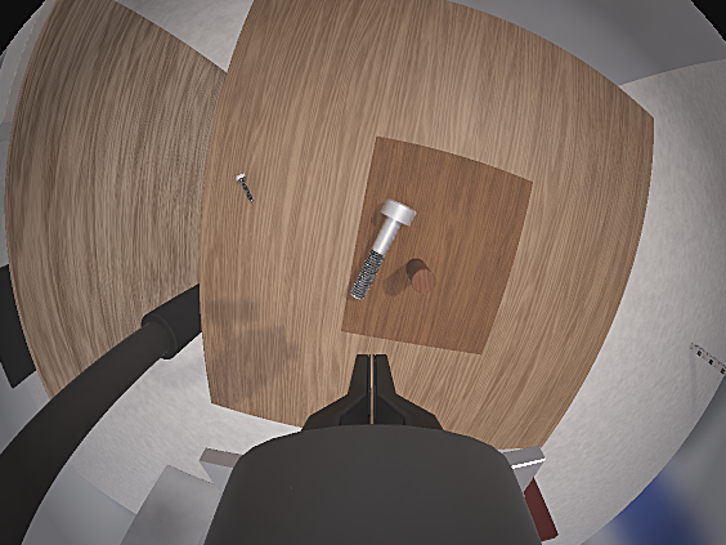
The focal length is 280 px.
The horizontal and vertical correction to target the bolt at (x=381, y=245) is 1.2 cm right and 1.7 cm up.
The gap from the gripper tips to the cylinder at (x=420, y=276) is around 19.0 cm.
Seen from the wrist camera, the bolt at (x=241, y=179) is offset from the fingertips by 16.4 cm left.
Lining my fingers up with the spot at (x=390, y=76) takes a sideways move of 2.4 cm right.
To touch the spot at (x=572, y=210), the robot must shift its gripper 29.0 cm right, 8.2 cm up and 24.5 cm forward.
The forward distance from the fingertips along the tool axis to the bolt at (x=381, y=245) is 21.9 cm.
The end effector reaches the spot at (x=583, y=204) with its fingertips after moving 31.3 cm right, 9.5 cm up and 24.5 cm forward.
